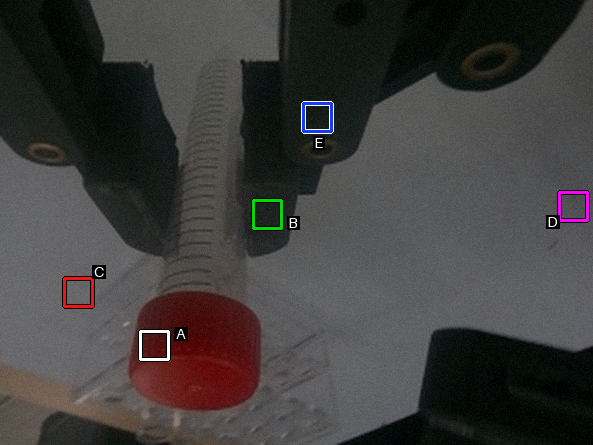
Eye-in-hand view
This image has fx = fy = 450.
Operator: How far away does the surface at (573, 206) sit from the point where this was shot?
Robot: ~28.3 cm
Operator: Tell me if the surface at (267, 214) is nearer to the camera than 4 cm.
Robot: No
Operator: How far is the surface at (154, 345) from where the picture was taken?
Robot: ~6.0 cm
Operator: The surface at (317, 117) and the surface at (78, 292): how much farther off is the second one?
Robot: ~22.6 cm
